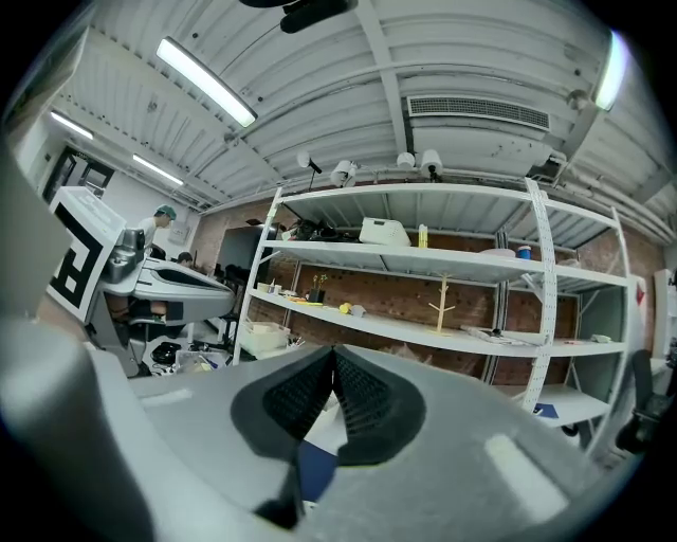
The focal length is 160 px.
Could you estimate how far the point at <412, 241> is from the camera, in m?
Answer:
1.393 m
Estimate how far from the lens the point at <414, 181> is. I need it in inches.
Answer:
61.2 in
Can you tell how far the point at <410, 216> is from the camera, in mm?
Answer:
1176 mm
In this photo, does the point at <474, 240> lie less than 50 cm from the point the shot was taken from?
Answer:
no
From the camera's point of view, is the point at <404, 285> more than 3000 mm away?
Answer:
no
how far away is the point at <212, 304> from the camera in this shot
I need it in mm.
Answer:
133 mm
